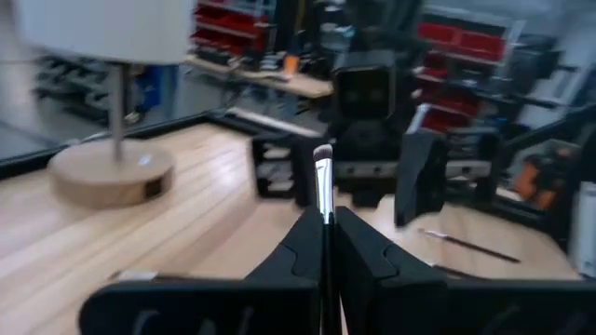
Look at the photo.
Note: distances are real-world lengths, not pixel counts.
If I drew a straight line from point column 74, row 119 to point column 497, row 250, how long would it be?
A string stretched from point column 74, row 119 to point column 497, row 250 would measure 3.21 m.

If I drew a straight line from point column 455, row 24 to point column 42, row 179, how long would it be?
A string stretched from point column 455, row 24 to point column 42, row 179 would measure 3.68 m.

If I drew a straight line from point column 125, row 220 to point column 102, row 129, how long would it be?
A string stretched from point column 125, row 220 to point column 102, row 129 would measure 2.70 m.

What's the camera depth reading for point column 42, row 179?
Looking through the camera, point column 42, row 179 is about 0.37 m away.

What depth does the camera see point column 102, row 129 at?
Looking through the camera, point column 102, row 129 is about 2.55 m away.

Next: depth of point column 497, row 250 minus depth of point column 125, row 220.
Point column 497, row 250 sits deeper in the scene than point column 125, row 220, by 0.10 m.

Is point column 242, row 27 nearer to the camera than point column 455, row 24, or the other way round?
Of the two, point column 455, row 24 and point column 242, row 27, the one nearest the camera is point column 455, row 24.

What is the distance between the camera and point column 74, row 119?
The camera depth at point column 74, row 119 is 2.63 m.

